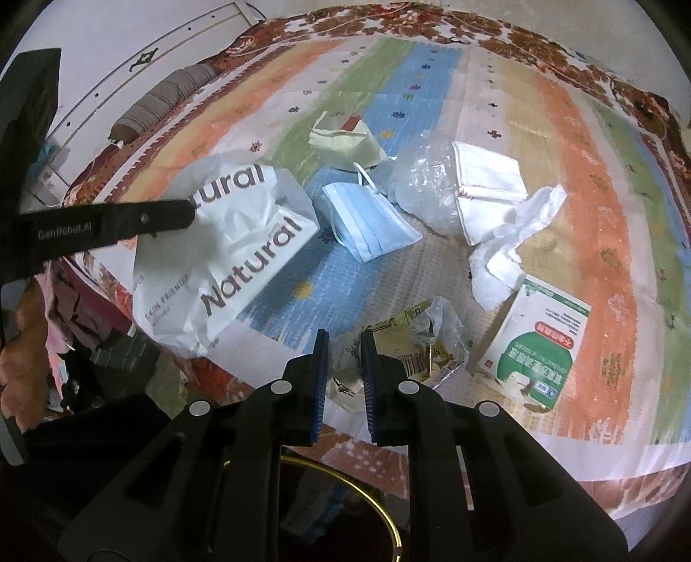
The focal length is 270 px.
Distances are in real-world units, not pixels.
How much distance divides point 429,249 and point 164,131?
2.213ft

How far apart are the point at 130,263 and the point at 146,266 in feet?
0.829

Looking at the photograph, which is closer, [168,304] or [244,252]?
[168,304]

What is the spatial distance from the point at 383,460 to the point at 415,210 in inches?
8.20

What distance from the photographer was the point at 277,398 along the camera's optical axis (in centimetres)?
7.1

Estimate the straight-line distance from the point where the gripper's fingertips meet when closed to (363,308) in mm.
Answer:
89

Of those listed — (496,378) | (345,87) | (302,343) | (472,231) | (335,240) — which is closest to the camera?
(496,378)

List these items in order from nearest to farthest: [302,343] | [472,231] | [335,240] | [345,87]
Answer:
[472,231]
[302,343]
[335,240]
[345,87]

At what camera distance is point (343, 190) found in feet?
0.777

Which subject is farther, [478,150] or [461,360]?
[478,150]

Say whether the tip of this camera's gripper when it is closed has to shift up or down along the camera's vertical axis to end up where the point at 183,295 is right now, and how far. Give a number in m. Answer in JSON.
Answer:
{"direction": "up", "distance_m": 0.023}

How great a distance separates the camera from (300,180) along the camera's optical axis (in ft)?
0.992

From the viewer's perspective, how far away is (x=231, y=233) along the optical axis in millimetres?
158

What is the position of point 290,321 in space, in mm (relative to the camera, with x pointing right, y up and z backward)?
(-45, -41, -225)

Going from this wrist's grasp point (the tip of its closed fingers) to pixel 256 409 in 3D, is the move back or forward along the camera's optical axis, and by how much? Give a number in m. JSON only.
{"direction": "back", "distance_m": 0.064}

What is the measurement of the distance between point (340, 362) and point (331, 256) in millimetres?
147

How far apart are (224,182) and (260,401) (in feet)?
0.466

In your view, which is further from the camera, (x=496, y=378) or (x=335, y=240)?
(x=335, y=240)

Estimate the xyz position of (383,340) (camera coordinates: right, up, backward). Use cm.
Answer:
(2.1, -3.4, -13.2)

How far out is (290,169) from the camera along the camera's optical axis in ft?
1.034

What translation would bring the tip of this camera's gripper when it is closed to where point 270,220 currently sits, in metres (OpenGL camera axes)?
(-0.048, 0.071, -0.038)

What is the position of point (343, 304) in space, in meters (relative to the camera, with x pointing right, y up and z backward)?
(0.001, -0.026, -0.222)

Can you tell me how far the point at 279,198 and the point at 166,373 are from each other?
3.210 feet

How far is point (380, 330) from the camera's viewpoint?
0.138 meters

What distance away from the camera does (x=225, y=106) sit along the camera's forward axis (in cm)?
46.7

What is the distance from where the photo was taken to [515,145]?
0.282 meters

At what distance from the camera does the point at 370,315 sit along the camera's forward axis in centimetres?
21.3
